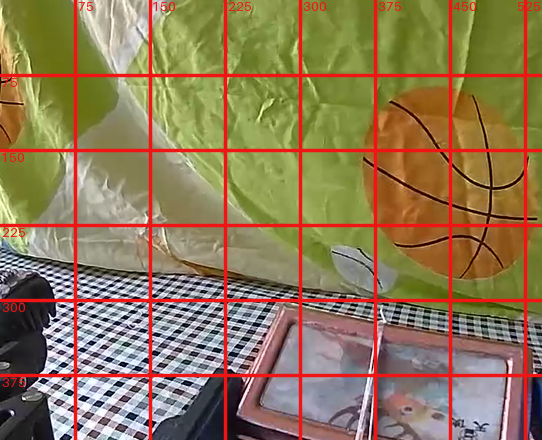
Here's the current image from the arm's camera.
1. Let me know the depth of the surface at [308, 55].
33.7 centimeters
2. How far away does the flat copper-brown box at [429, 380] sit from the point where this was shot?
9.7 centimeters
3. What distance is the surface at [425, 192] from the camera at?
33.9 centimeters
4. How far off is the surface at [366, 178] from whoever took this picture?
34.9 centimeters
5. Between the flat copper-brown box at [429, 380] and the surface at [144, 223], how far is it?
37.7 centimeters
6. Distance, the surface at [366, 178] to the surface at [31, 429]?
30.3 centimeters
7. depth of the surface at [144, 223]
43.3 centimeters
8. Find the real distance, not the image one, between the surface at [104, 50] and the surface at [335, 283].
33.2 centimeters
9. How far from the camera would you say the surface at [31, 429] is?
9.9 centimeters
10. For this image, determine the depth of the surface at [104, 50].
39.7 centimeters
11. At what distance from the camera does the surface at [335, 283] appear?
41.8 centimeters
